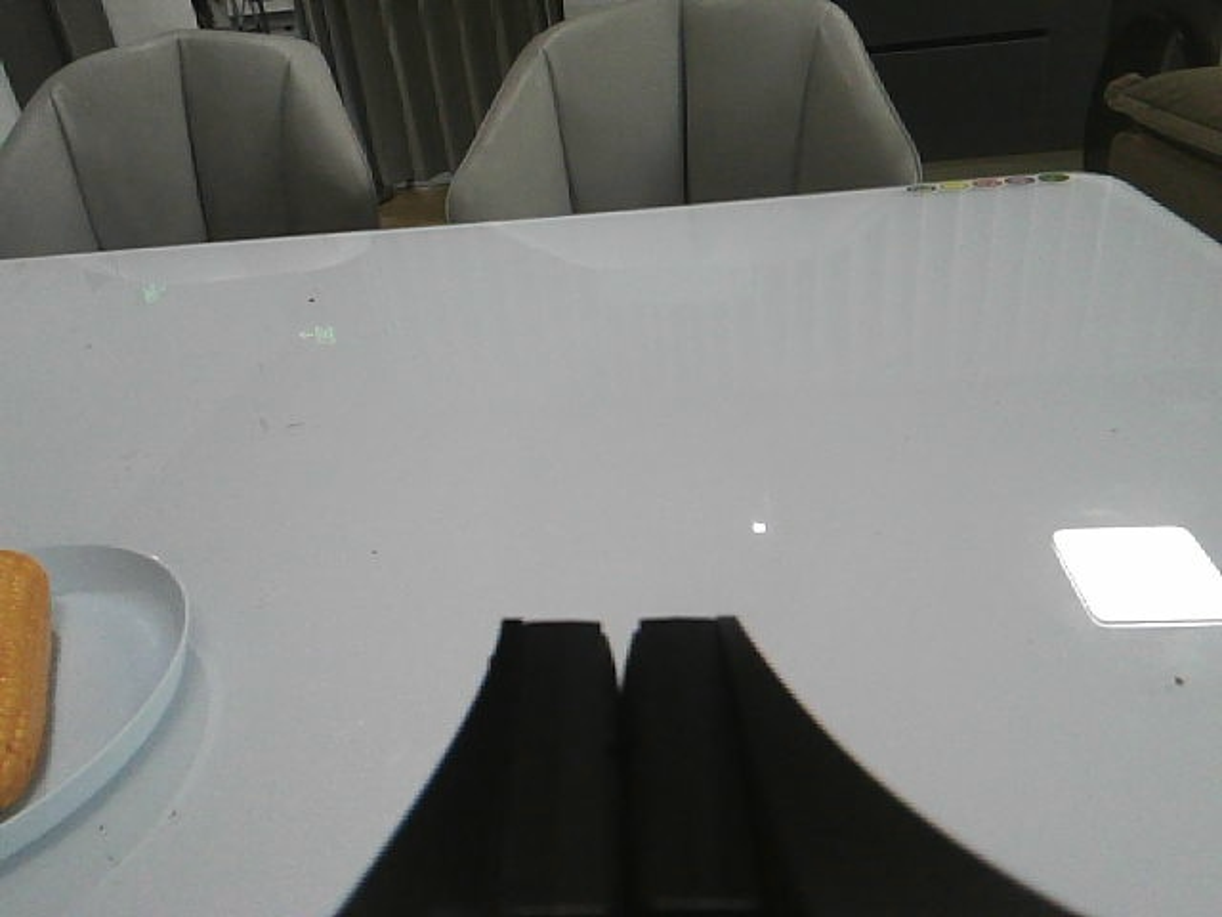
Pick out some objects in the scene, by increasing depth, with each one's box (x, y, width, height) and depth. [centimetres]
- light gray plate: [0, 546, 189, 314], 41.7 cm
- gray chair: [449, 0, 471, 222], 102.8 cm
- gray chair: [0, 31, 378, 227], 118.8 cm
- brown sofa: [1106, 67, 116, 174], 142.4 cm

